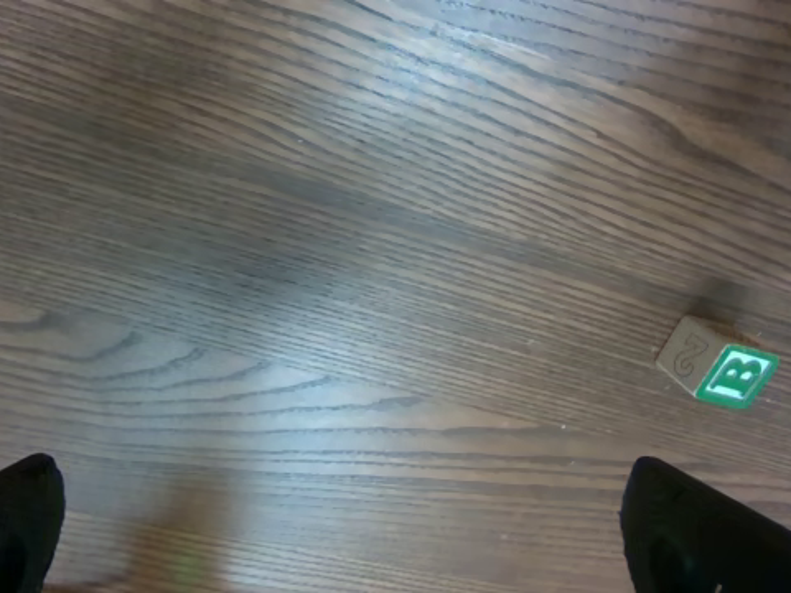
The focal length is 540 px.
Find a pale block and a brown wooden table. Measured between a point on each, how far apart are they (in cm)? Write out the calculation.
Pale block: pixel (716, 363), depth ≈ 23.7 cm
Brown wooden table: pixel (302, 247), depth ≈ 23.6 cm
Difference across the image ≈ 19.2 cm
Depth difference = 23.7 - 23.6 = 0.1 cm
Straight-line distance = sqrt(difference across the image^2 + depth difference^2) = sqrt(19.2^2 + 0.1^2) = 19.2 cm
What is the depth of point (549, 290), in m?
0.252
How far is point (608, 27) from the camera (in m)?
0.205
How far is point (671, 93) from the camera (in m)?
0.217
